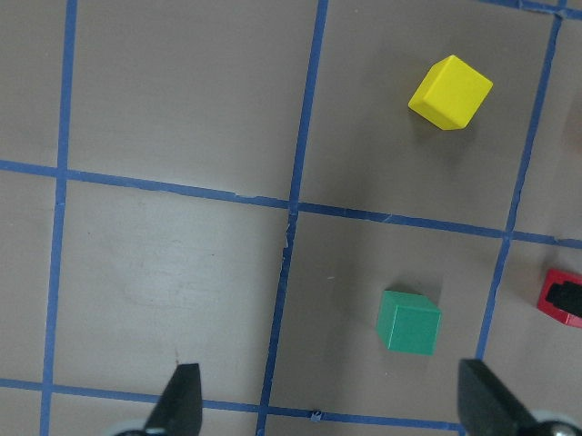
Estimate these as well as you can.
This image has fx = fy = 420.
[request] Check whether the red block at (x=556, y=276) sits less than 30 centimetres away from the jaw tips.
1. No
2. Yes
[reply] 1
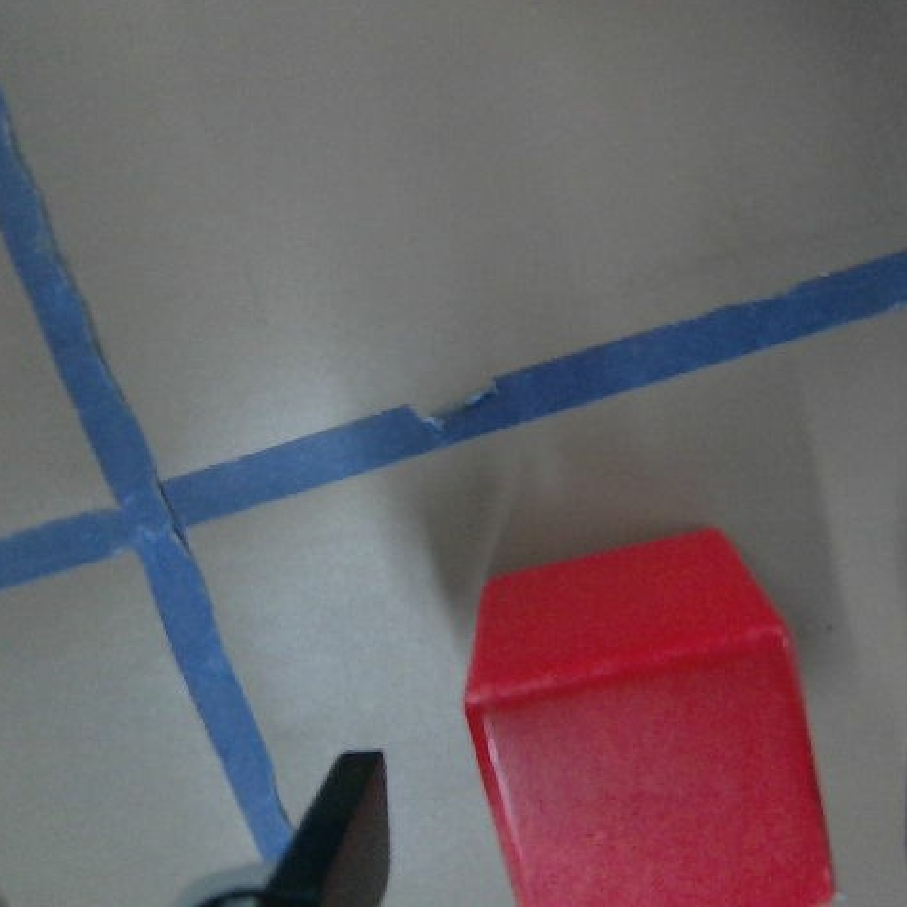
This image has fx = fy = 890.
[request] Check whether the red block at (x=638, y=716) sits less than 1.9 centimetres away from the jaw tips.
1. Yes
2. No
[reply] 2
